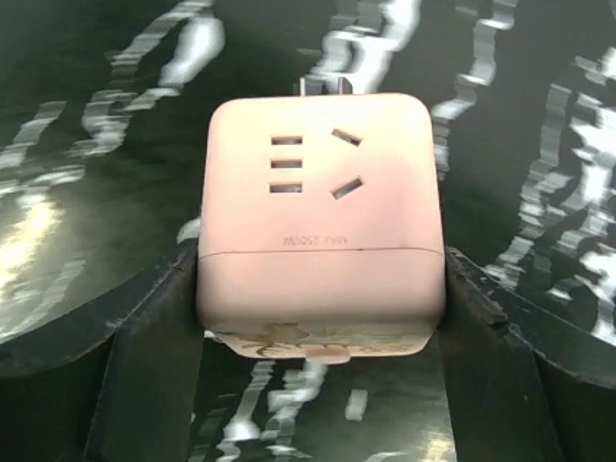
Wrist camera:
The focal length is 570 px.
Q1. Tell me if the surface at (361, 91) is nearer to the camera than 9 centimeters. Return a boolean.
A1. false

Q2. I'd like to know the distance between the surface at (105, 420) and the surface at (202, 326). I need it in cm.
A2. 6.0

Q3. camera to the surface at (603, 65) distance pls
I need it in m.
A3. 0.219

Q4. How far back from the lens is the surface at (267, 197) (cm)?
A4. 13.0

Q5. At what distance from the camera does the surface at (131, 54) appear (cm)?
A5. 18.5

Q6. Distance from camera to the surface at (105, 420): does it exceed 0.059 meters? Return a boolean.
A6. true

